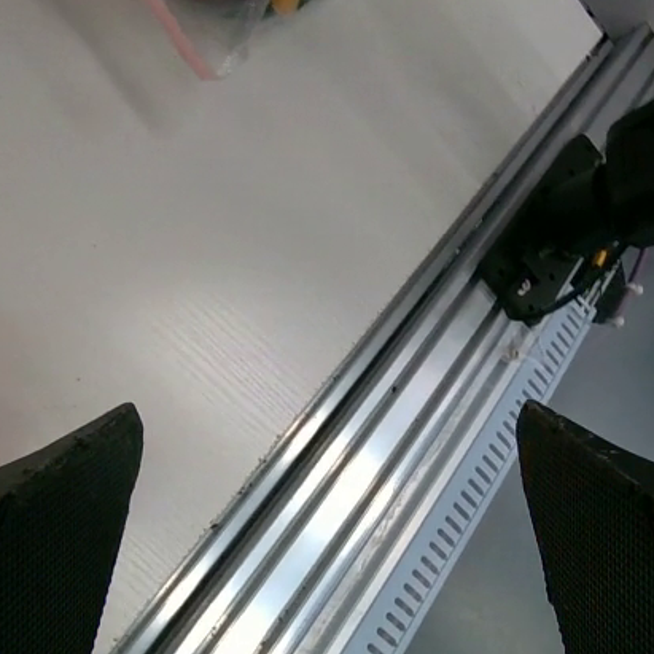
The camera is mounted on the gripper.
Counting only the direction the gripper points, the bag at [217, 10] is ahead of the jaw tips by 33.7 centimeters.
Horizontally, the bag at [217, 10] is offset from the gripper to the left.
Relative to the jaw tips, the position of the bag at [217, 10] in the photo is higher.
